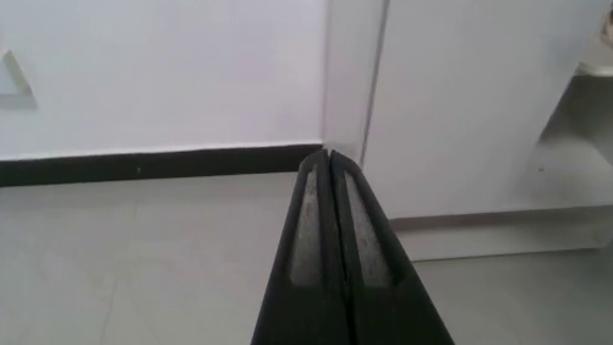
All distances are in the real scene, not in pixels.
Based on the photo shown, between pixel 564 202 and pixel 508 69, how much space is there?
313 millimetres

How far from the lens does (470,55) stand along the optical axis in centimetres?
43.3

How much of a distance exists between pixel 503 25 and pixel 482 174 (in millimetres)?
221

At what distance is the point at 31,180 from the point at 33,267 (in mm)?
195

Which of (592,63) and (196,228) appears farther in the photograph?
(196,228)

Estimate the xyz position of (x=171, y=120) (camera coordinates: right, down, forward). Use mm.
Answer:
(-255, -97, 736)

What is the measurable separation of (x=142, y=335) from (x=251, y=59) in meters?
0.483

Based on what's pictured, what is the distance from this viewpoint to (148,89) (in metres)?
0.692

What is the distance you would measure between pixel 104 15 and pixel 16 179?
15.78 inches

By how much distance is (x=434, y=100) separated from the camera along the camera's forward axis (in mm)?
467

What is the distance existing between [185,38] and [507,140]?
0.507m

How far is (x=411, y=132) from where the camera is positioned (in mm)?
494

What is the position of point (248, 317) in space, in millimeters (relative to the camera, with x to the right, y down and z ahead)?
(-95, 233, 627)

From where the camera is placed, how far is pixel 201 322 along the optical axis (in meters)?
0.617

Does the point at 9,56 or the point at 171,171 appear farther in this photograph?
the point at 171,171

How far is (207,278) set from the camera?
0.669 meters

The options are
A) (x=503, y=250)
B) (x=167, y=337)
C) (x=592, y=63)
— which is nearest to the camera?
(x=592, y=63)

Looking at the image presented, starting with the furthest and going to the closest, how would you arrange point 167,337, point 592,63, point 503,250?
point 503,250, point 167,337, point 592,63

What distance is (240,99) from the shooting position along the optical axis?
730 millimetres

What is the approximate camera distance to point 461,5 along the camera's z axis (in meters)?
0.395

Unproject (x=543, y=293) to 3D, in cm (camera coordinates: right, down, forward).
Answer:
(40.9, 20.9, 68.8)

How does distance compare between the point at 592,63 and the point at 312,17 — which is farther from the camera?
the point at 312,17

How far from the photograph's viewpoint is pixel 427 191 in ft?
1.882
